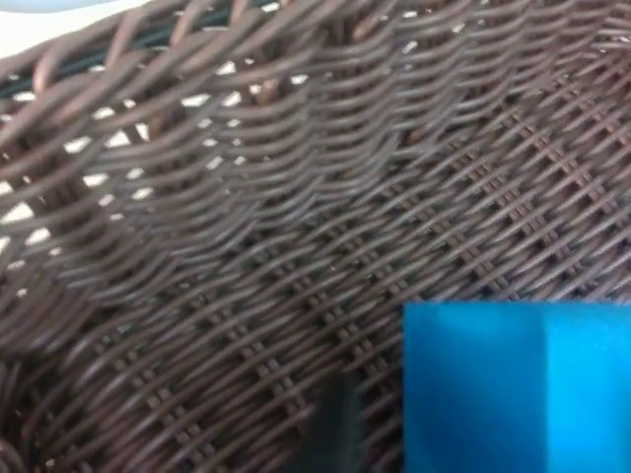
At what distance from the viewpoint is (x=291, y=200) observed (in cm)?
15.4

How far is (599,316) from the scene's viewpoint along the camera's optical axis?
0.323 feet

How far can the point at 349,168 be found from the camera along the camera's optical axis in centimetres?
16.1

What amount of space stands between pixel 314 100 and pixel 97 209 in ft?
0.17

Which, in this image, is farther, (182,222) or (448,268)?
(448,268)

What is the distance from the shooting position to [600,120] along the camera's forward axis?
0.20m

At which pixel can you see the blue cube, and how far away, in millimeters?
[518,389], 98 millimeters

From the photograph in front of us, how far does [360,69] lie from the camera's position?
13.7 centimetres

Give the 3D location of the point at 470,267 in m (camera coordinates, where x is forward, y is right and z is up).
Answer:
(0.168, 0.042, -0.006)

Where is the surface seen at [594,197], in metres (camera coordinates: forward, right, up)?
(0.184, 0.083, 0.015)

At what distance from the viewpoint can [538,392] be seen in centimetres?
9.4

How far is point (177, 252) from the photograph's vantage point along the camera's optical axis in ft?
0.47

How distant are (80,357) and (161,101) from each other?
0.06 meters

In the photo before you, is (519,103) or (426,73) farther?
(519,103)

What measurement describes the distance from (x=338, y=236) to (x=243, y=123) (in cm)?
4.6

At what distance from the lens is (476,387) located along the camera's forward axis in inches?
4.25

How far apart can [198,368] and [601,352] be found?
0.283ft
